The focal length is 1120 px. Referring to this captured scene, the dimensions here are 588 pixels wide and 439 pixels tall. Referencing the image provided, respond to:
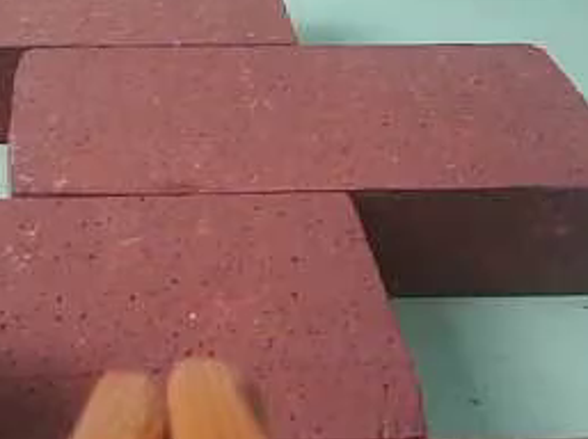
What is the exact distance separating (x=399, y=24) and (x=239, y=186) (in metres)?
0.28

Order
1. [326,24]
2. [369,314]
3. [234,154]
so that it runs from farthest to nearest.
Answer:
[326,24]
[234,154]
[369,314]

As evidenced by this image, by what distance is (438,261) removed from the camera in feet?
1.42

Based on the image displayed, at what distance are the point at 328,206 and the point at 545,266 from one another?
96mm

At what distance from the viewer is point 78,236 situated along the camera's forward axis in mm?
370

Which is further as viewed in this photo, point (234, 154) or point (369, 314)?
point (234, 154)

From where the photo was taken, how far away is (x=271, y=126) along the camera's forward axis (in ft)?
1.44

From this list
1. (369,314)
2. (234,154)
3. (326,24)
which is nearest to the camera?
(369,314)

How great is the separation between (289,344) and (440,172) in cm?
11.6

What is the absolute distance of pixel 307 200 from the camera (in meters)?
0.40

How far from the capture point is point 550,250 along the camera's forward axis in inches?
17.22

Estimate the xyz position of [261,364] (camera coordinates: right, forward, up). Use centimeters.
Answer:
(-0.9, 32.6, -4.2)

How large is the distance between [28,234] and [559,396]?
190mm

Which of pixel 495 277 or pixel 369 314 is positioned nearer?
pixel 369 314

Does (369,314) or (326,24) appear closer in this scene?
(369,314)

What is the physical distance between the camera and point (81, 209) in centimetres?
38.2

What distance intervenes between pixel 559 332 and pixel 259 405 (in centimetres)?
16.1

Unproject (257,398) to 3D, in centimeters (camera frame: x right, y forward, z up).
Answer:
(-1.0, 31.5, -4.9)

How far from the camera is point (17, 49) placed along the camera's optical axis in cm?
48.1

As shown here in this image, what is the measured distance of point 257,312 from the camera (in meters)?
0.34

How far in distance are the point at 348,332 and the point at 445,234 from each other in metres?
0.10

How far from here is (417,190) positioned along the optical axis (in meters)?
0.41

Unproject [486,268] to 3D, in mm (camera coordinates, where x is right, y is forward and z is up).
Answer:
(72, 438, -18)
